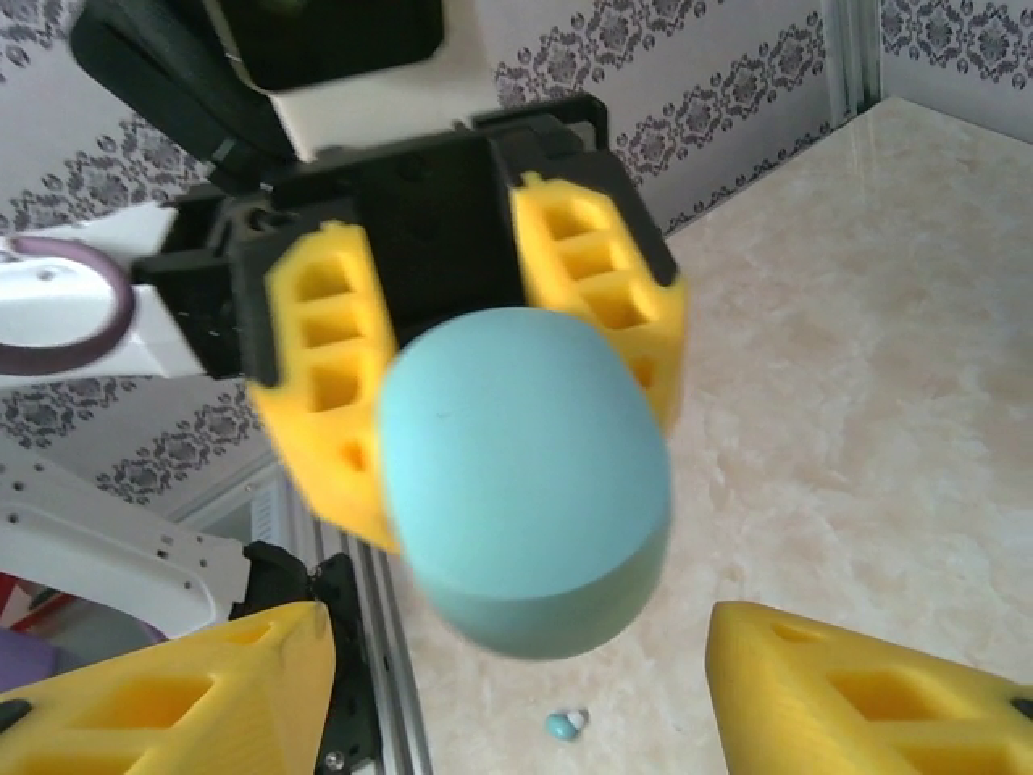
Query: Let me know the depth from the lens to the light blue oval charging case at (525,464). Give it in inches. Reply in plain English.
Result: The light blue oval charging case at (525,464) has a depth from the camera of 3.3 inches.
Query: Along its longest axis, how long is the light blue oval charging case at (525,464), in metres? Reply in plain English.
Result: Physically, the light blue oval charging case at (525,464) is about 0.057 metres in length.
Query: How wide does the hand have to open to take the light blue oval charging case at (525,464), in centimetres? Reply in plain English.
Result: The light blue oval charging case at (525,464) is roughly 3.8 centimetres across.
